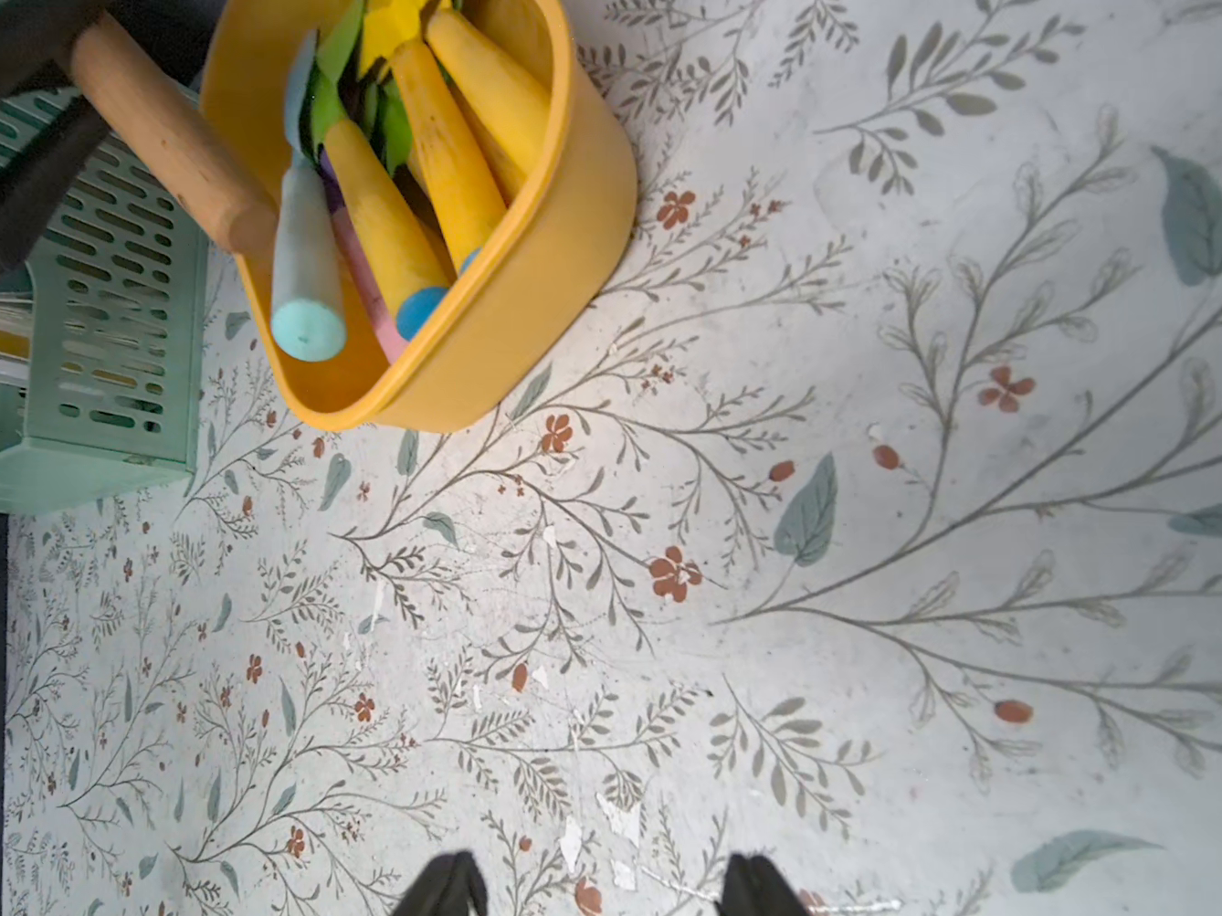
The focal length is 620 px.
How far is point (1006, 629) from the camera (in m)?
0.165
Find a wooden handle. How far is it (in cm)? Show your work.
Position in the image: (116, 74)
Edges: (148, 166), (202, 118)
Span in pixels = √((202 - 148)² + (166 - 118)²) = 72 px
Real span ≈ 2.3 cm
Depth = focal length × real span / span in pixels = 620 × 2.3 / 72 = 19.8 cm
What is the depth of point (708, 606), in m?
0.212
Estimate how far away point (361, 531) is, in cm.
32.4
